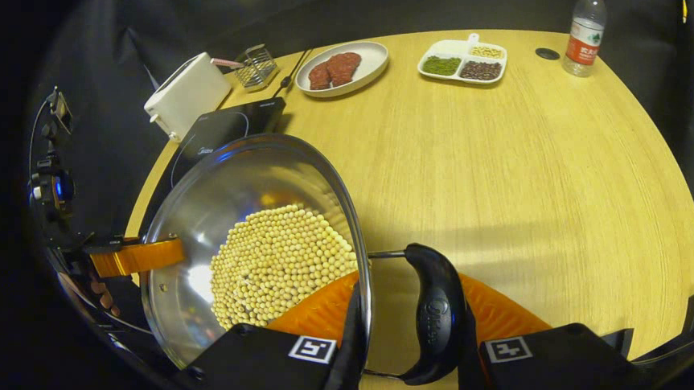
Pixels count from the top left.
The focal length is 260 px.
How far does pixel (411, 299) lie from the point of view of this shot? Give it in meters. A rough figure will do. 0.23
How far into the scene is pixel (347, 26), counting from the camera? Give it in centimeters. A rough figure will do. 56
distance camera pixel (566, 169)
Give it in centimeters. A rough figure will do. 23
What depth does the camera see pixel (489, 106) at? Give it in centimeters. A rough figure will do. 33
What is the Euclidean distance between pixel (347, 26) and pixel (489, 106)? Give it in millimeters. 488
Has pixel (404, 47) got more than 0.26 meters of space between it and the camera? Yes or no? Yes
